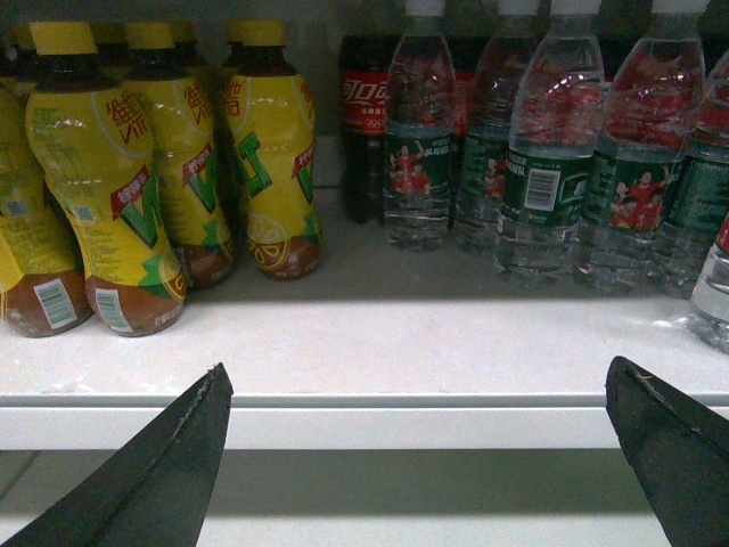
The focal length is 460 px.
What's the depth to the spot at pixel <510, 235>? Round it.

approx. 39 cm

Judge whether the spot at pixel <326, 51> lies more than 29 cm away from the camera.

yes

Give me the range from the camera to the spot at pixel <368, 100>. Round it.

approx. 44 cm

